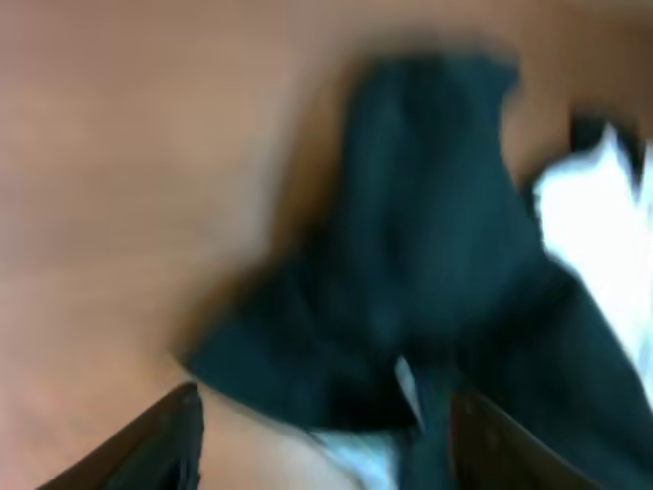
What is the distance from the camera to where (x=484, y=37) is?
0.428m

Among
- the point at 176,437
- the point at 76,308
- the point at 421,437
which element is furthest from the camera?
the point at 421,437

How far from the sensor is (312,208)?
0.331 meters

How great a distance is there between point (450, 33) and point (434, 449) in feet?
1.194

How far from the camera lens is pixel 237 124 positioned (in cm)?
29.2

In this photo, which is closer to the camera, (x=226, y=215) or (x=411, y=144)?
(x=226, y=215)

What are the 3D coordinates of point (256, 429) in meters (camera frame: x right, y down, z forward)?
(-0.051, 0.133, 0.318)

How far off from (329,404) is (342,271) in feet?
0.318

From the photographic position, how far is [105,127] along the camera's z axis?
24.8cm

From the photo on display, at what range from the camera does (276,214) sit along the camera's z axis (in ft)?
1.032

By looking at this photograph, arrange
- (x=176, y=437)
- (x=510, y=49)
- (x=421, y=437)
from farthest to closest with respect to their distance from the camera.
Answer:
(x=510, y=49) → (x=421, y=437) → (x=176, y=437)

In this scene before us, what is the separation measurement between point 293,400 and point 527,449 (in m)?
0.259

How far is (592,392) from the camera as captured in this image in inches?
14.64

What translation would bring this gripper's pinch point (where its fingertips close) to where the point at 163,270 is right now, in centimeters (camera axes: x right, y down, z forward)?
(-10.0, -1.8, 17.8)

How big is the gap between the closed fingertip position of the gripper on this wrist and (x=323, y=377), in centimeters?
23.3

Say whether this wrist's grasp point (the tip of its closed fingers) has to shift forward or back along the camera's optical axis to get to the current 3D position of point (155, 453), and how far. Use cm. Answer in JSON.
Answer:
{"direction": "back", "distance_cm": 2.5}

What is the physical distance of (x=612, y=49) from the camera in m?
0.579

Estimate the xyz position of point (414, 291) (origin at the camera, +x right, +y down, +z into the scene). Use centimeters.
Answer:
(6.9, 3.7, 34.9)

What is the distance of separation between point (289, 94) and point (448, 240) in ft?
0.544

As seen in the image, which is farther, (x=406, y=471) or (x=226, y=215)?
(x=406, y=471)

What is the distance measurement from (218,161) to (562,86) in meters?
0.436

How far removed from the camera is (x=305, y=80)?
0.319 meters

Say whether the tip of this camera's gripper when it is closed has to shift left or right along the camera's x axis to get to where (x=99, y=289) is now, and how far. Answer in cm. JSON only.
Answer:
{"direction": "left", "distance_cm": 13.0}

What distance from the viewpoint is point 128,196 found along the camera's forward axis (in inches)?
10.16

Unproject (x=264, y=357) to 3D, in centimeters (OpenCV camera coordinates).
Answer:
(-4.1, 7.5, 29.5)

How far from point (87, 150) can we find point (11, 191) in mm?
43

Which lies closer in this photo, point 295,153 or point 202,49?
point 202,49
